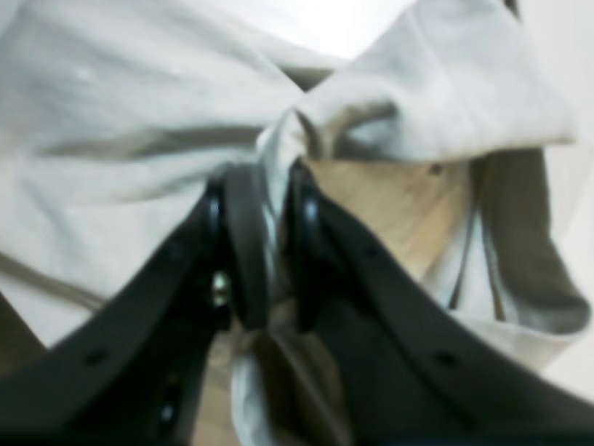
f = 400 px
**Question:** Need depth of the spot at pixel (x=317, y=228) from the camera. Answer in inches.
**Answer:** 3.7 in

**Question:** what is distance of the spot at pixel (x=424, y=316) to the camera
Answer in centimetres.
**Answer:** 6.7 cm

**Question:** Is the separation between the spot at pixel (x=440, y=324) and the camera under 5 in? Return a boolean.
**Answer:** true

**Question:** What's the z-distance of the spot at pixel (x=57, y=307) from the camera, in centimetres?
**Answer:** 17.8 cm

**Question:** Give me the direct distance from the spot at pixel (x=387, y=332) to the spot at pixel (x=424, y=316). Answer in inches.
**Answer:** 0.3 in

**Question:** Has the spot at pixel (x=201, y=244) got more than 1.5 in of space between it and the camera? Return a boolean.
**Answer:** true

